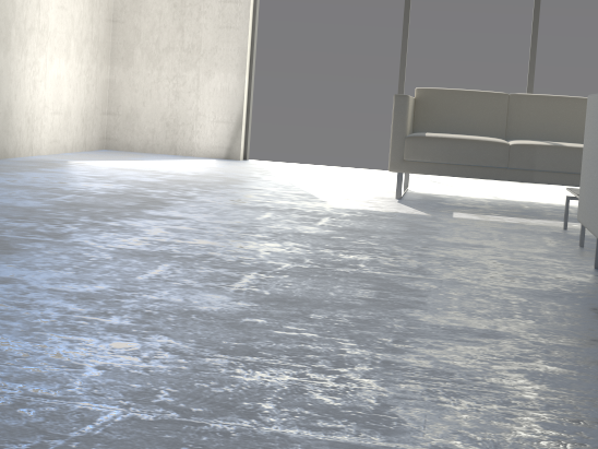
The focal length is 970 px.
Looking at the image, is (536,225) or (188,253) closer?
(188,253)

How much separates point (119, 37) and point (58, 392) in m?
6.88

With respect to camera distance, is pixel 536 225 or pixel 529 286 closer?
pixel 529 286

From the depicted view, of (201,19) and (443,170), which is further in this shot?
(201,19)

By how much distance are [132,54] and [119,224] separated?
477cm

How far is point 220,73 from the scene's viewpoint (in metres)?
8.00

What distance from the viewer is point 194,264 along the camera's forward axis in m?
2.86

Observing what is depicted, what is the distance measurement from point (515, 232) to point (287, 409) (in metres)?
2.89

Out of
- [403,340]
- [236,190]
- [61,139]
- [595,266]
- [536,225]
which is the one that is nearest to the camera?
[403,340]

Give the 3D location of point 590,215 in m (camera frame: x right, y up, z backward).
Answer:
(0.91, 0.03, -3.05)

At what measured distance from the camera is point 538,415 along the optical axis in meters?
1.65

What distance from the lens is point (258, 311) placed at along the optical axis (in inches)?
90.2

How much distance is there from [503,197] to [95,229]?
3410 millimetres

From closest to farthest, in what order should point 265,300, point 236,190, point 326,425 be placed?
point 326,425 → point 265,300 → point 236,190

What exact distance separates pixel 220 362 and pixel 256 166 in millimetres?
5652

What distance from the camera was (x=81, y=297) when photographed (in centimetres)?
230

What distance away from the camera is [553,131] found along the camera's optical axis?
19.3ft

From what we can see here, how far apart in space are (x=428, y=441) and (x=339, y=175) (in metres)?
5.68

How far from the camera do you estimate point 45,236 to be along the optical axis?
3196 millimetres

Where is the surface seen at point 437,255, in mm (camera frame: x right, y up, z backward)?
(484, -105, -3425)

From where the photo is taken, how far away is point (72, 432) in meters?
1.40

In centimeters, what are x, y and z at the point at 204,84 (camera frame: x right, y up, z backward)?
(-79, 117, -803)

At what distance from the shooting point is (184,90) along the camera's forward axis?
26.4ft
